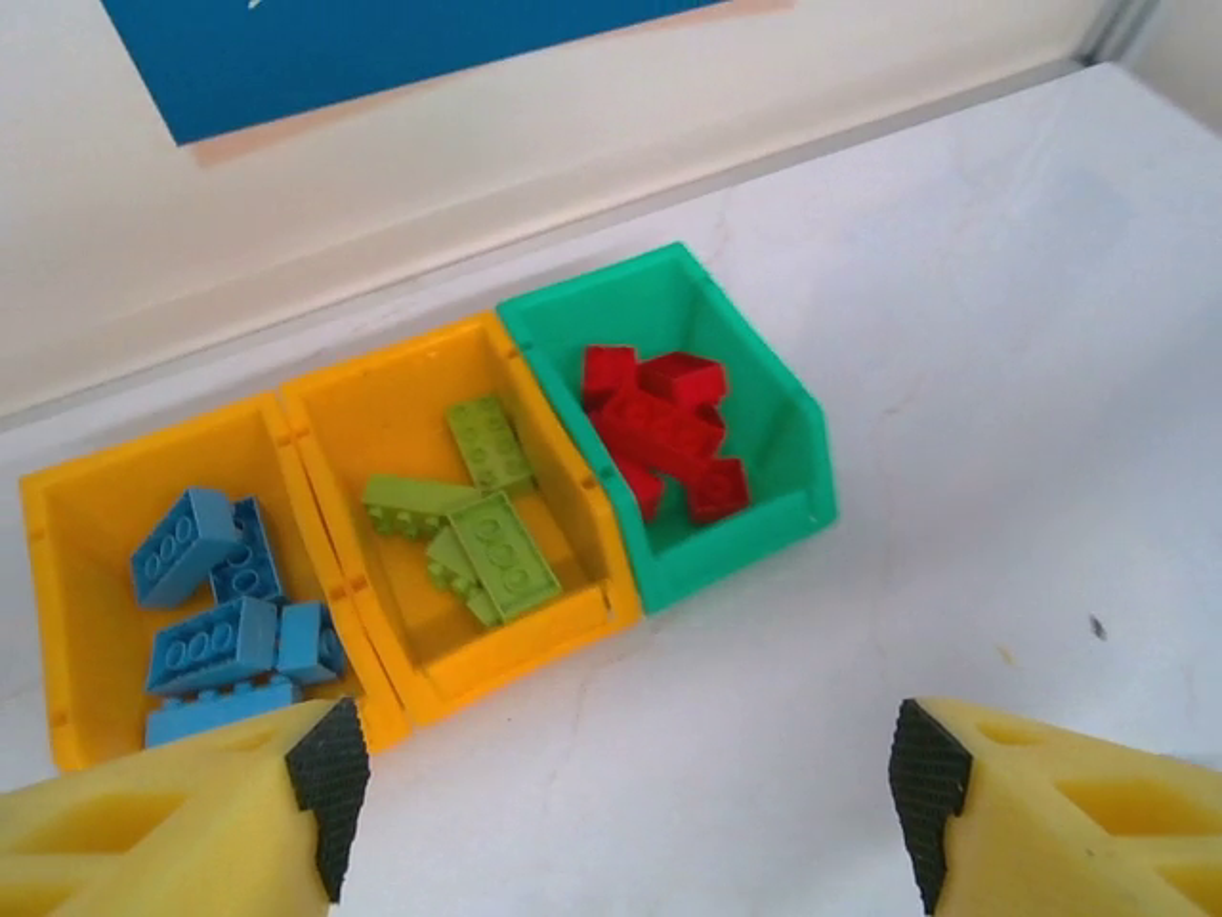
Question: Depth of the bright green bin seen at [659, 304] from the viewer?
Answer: about 455 mm

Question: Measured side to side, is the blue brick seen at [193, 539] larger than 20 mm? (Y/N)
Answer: Y

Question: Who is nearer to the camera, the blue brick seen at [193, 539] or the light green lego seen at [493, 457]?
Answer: the blue brick

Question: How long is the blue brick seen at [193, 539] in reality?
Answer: about 70 mm

